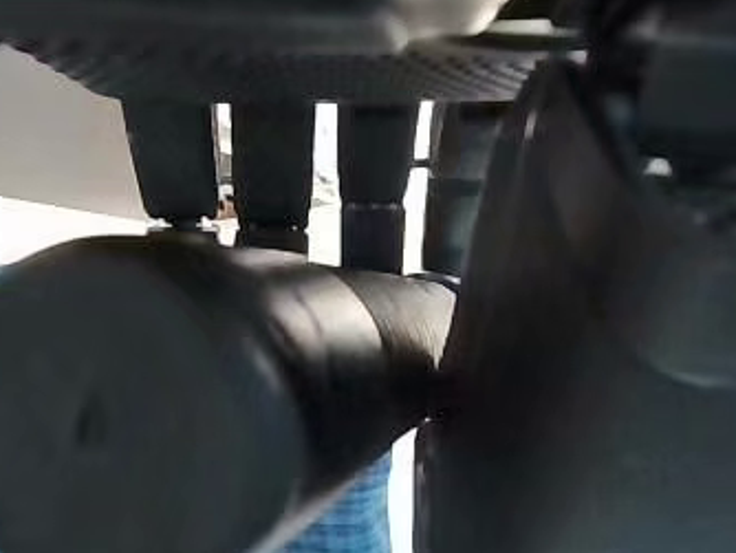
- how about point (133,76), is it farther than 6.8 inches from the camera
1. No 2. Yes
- 1
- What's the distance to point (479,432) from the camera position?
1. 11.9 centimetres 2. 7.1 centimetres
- 2
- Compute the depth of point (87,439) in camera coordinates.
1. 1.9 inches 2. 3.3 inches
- 1
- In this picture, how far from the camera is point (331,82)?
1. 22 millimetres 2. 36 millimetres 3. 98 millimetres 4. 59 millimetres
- 3
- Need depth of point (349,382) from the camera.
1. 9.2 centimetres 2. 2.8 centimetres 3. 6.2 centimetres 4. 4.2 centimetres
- 3
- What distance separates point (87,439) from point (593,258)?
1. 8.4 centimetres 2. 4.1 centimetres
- 2
